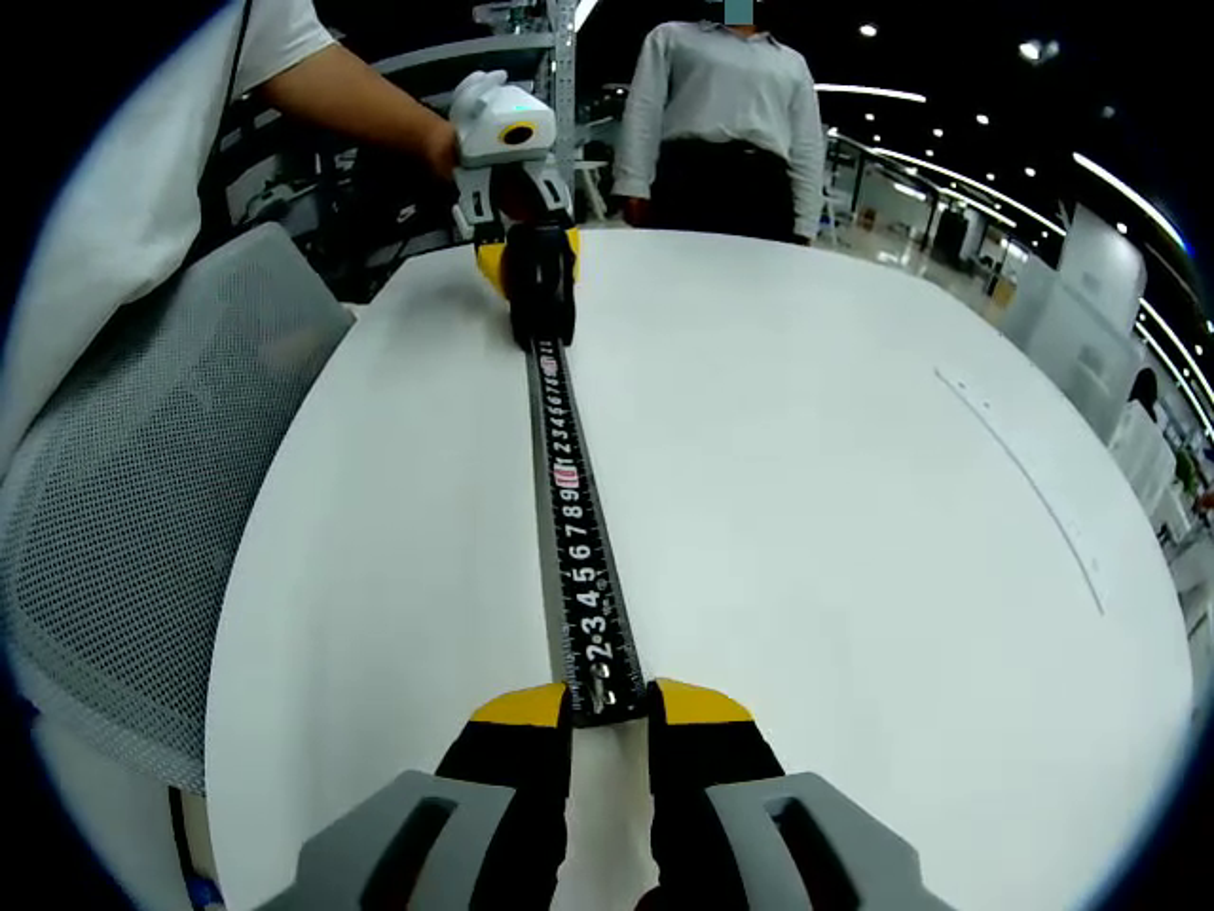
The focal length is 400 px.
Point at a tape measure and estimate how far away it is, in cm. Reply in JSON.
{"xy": [604, 678], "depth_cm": 11.1}
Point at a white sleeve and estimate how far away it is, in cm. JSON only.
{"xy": [638, 150], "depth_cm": 72.5}
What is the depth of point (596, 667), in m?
0.12
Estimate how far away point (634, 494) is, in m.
0.18
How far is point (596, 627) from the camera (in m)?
0.13
